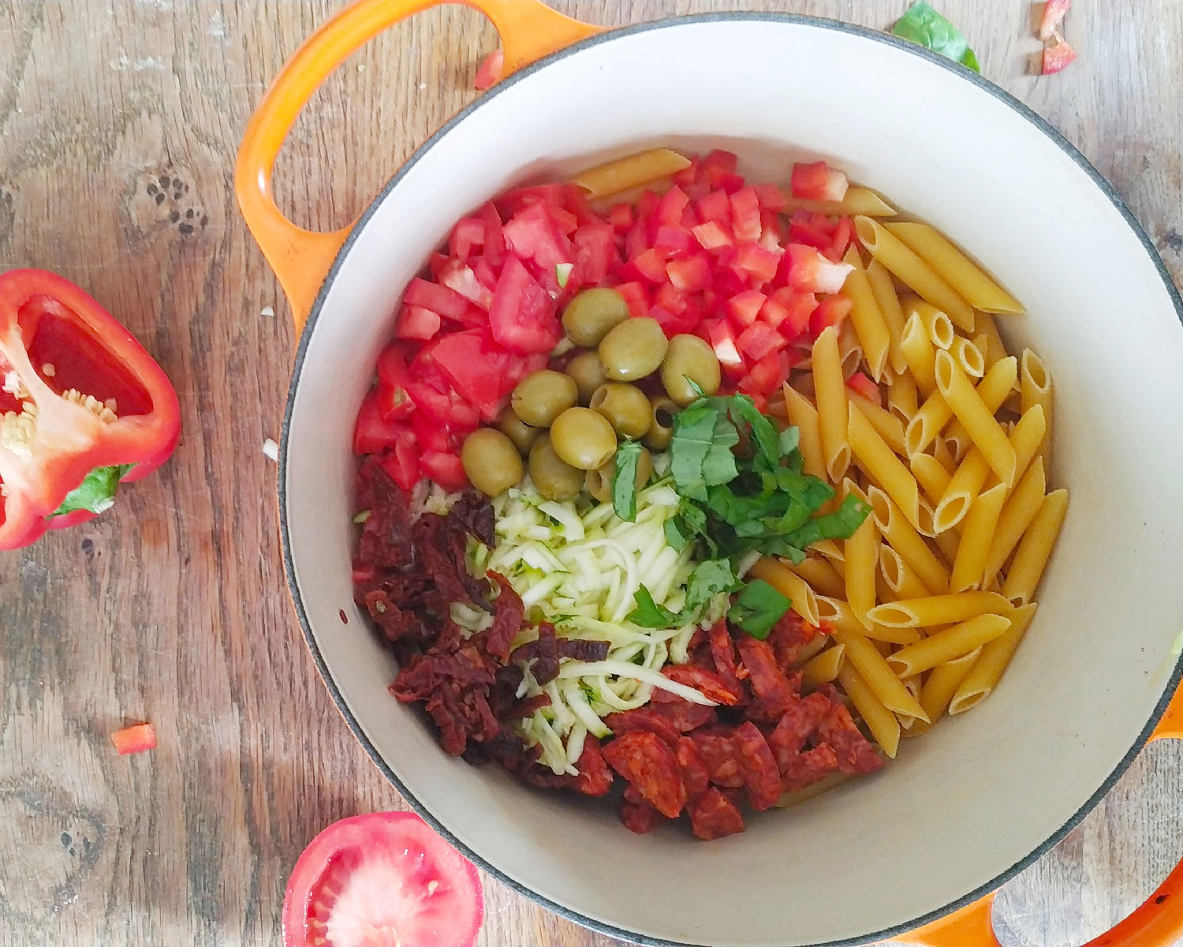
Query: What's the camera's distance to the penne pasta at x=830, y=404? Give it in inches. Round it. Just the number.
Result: 16
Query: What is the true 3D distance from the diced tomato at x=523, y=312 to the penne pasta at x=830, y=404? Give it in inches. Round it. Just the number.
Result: 4
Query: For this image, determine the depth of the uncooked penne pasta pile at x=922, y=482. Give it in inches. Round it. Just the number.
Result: 16
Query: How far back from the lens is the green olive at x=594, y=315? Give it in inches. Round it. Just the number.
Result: 16
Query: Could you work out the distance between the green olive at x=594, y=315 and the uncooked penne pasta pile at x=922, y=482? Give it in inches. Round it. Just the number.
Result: 5
